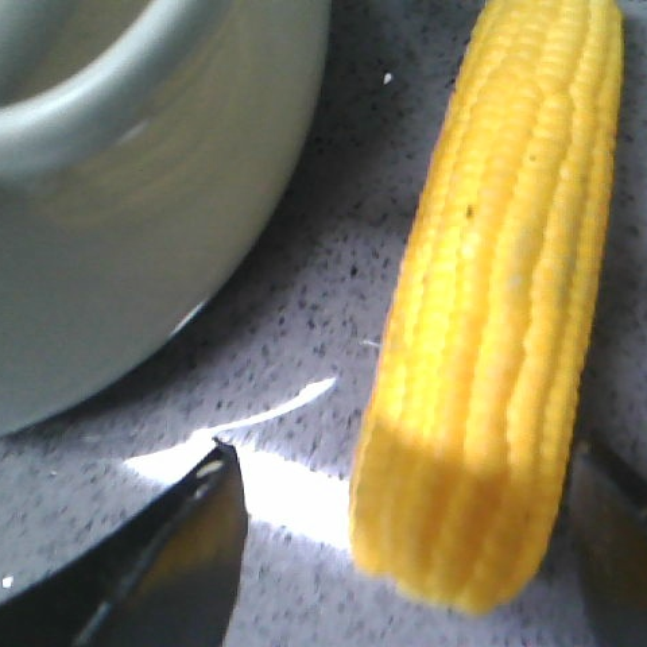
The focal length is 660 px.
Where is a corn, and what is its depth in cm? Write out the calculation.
Position in the image: (496, 339)
Edges: (400, 273), (593, 319)
Size in the image = √((593 - 400)² + (319 - 273)²) = 198 px
True size ≈ 4.7 cm
Distance = focal length · true size / size in the image = 660 · 4.7 / 198 = 15.7 cm
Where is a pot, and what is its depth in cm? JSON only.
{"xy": [107, 202], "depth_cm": 16.1}
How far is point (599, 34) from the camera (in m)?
0.167
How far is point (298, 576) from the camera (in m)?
0.190
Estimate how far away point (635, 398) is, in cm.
18.5
